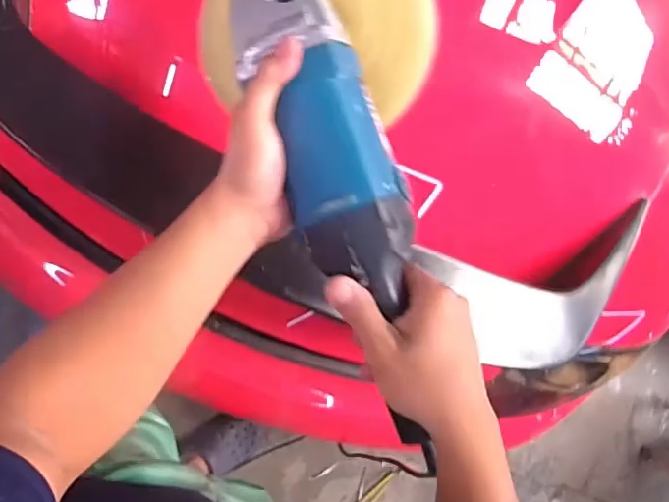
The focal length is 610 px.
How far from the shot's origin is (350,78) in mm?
426

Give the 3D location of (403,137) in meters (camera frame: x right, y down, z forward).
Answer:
(0.104, -0.161, 0.873)

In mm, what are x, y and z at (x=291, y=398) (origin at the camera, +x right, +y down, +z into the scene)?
(-59, 230, 928)

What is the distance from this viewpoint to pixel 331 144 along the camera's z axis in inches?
16.50

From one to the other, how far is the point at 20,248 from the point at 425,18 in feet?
1.89

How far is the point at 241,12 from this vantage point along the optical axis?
452 mm

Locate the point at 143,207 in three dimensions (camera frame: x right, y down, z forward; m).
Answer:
(-0.194, -0.043, 0.593)

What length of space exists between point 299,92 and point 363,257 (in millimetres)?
124

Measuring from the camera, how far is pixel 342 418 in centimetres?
96.7

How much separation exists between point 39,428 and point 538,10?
0.61m

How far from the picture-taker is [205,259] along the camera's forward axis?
0.42 m

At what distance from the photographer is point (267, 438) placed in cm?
144.7

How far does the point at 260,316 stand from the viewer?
2.760ft

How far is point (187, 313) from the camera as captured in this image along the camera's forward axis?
1.382 ft

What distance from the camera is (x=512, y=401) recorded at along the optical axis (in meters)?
0.94
